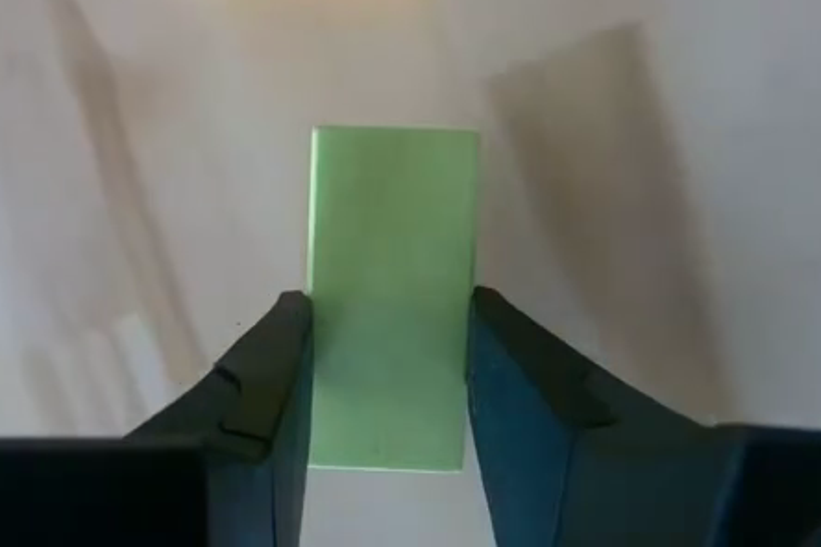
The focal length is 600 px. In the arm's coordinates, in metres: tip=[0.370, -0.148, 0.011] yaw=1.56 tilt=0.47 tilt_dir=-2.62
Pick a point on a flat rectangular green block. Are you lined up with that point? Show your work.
Flat rectangular green block: at (396, 215)
Where the gripper would land: (389, 324)
Gap right in the image ≈ 0.003 m
Gap up in the image ≈ 0.019 m
Image right, in the arm's axes = (cos(yaw), sin(yaw)) = (cos(1.56), sin(1.56)) = (0.011, 1.000)
Image up, in the arm's axes = (-sin(yaw), cos(yaw)) = (-1.000, 0.011)
Move = gap right * image right + gap up * image up = 0.003 * (0.011, 1.000) + 0.019 * (-1.000, 0.011) = (-0.019, 0.003) m
Target = tip + move = (0.370, -0.148) + (-0.019, 0.003) = (0.351, -0.145) m
Length of the move = sqrt((-0.019)^2 + 0.003^2) = 0.019 m
Lined up (within 0.02 m)? 0.019 < 0.02, so yes
